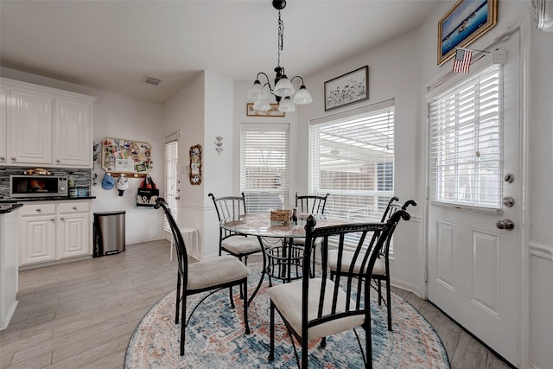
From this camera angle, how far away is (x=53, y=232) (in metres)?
3.26

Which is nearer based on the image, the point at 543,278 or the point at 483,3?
the point at 543,278

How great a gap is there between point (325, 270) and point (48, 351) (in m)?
2.09

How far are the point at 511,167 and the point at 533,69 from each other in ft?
1.93

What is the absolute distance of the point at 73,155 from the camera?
3555 millimetres

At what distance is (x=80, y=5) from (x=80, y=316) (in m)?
2.89

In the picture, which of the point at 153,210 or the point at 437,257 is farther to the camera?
the point at 153,210

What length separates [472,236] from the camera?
1.78 metres

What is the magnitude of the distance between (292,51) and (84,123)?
11.2 ft

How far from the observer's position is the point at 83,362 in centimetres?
150

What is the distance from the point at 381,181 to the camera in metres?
2.80

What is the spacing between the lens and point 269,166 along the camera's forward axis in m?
3.79

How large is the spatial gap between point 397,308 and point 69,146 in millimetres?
4889

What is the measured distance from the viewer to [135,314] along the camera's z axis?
6.72 feet

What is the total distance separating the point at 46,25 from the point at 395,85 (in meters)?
3.88

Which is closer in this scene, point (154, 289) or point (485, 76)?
point (485, 76)

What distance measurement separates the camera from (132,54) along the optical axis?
297 centimetres

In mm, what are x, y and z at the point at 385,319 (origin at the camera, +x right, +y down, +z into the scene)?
(940, 1159, 1950)

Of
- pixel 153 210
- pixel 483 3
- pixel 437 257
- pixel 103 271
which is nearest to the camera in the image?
pixel 483 3

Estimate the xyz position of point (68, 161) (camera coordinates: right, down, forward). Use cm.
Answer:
(-322, -36, 351)

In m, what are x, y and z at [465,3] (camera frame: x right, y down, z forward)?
(1.53, -1.47, 1.84)

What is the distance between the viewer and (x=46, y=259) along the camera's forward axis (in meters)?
3.21

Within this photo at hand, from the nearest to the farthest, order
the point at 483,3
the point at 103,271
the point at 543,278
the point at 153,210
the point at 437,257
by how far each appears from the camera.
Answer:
the point at 543,278 < the point at 483,3 < the point at 437,257 < the point at 103,271 < the point at 153,210
